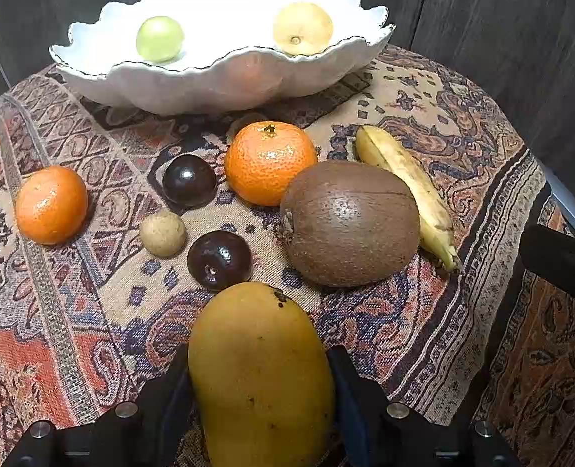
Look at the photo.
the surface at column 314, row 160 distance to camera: 149mm
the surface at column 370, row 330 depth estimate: 129mm
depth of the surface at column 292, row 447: 76mm
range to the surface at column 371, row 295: 138mm
